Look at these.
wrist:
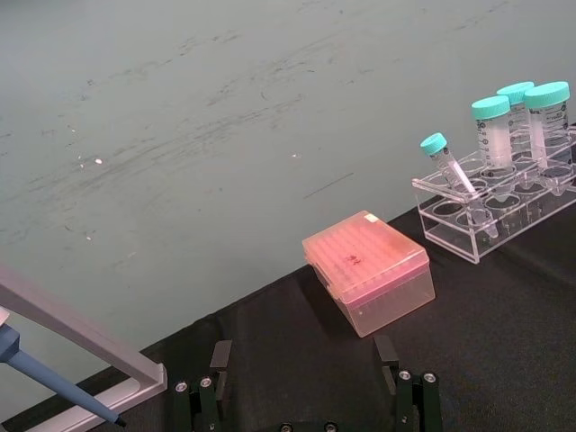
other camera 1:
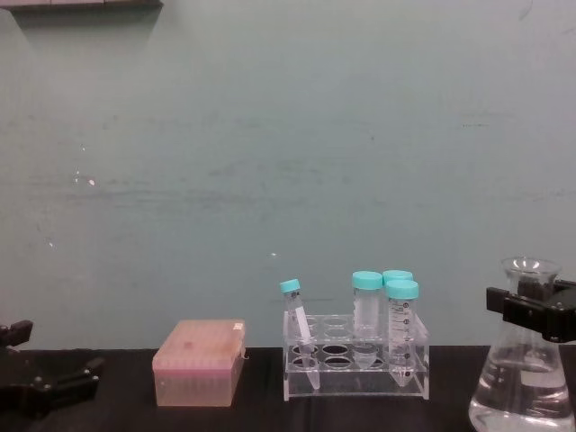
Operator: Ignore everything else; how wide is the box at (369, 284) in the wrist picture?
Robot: 3.6 inches
